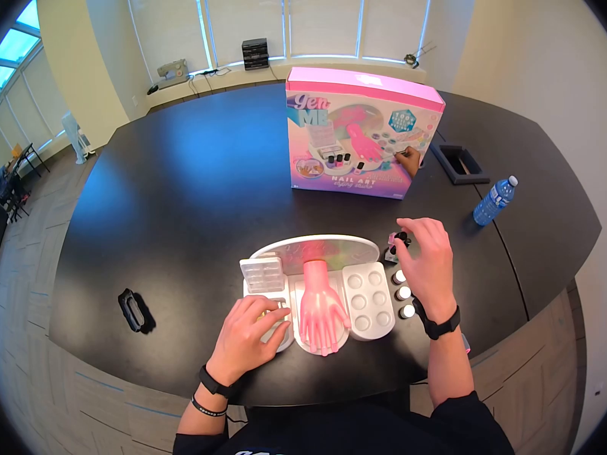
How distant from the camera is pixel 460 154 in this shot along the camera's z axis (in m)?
0.772

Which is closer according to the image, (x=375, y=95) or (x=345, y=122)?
(x=375, y=95)

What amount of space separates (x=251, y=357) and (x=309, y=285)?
0.576 feet

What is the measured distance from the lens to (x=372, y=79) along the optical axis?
36.8 centimetres

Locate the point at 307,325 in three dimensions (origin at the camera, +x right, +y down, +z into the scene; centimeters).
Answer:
(0.6, 17.2, 38.5)

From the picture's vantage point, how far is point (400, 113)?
1.256ft

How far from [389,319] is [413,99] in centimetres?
42.5

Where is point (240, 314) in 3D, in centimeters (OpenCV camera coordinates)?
(-8.9, 12.4, 30.7)

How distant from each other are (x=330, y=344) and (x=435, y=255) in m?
0.229

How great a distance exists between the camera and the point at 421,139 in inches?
16.77

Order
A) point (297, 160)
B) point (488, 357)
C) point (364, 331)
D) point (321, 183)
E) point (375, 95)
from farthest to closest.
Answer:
point (488, 357)
point (321, 183)
point (297, 160)
point (364, 331)
point (375, 95)

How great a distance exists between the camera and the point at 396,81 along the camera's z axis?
0.371 metres

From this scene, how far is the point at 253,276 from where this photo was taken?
0.419 metres

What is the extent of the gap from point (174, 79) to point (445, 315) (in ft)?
9.261

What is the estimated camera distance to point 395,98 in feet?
1.177

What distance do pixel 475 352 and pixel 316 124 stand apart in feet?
2.233

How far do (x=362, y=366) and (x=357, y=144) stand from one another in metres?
0.473

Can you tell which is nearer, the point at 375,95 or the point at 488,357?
the point at 375,95

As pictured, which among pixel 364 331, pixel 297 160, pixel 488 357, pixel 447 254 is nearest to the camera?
pixel 447 254

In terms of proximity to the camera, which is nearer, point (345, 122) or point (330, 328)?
point (330, 328)

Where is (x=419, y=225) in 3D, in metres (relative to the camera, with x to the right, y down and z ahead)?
(0.168, -0.002, 0.309)

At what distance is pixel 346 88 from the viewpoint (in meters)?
0.360

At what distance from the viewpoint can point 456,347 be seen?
271mm
